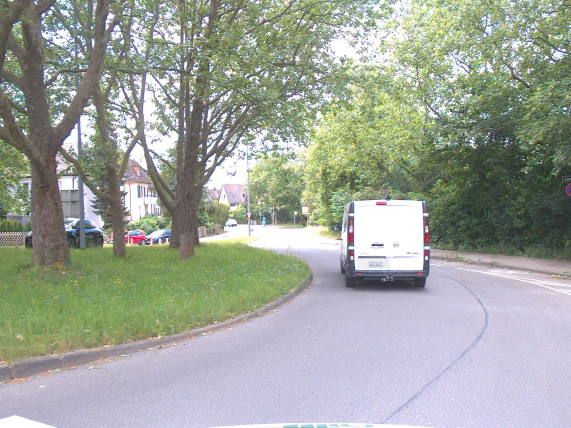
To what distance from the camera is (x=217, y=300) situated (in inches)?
364

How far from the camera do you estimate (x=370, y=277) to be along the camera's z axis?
12.5 metres

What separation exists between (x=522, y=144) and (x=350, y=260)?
9793 millimetres

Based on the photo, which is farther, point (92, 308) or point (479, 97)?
point (479, 97)

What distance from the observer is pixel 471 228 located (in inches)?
1014

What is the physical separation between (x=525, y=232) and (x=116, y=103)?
20.1 m

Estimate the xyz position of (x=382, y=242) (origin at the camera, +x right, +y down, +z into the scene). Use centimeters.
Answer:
(207, 58, 1225)

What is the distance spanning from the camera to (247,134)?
104ft

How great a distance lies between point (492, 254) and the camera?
73.1 ft

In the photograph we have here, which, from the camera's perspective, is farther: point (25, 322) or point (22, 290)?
point (22, 290)

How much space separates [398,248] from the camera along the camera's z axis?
1227cm

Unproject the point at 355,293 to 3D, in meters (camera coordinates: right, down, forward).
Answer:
(1.47, 1.58, 12.05)

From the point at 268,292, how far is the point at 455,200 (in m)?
18.0

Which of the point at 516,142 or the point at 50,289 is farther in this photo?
the point at 516,142

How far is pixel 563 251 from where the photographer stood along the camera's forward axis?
64.8 feet

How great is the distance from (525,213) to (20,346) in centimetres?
2030

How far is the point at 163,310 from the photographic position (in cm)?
790

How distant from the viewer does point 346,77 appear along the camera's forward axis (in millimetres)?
16923

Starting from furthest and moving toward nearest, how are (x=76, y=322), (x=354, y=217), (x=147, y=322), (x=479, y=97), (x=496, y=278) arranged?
(x=479, y=97) → (x=496, y=278) → (x=354, y=217) → (x=147, y=322) → (x=76, y=322)

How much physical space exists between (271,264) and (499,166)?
12446 millimetres

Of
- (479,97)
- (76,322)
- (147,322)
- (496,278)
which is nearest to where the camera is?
(76,322)

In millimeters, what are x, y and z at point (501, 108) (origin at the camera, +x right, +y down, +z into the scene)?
(8144, -3776, 21549)

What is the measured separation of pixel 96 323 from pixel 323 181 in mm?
43076
